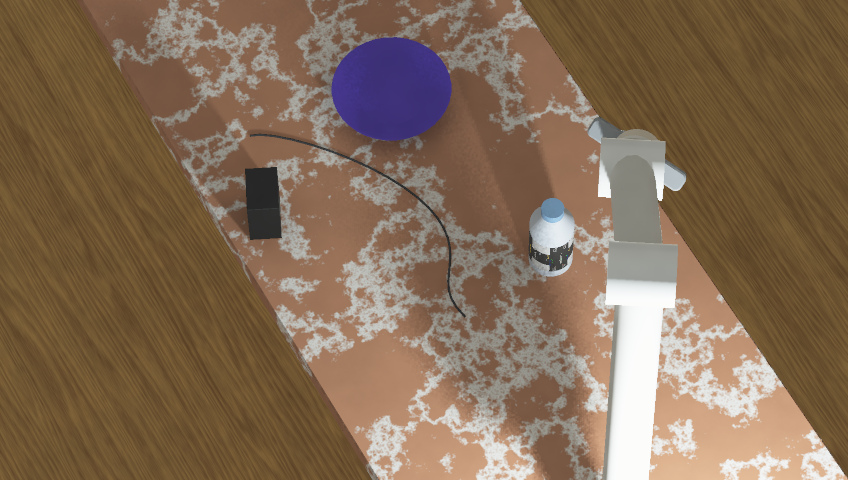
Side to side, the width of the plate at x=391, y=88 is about 0.16 m.
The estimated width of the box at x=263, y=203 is 0.04 m.
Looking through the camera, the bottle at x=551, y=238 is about 4.66 m away.
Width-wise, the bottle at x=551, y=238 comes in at 0.06 m.
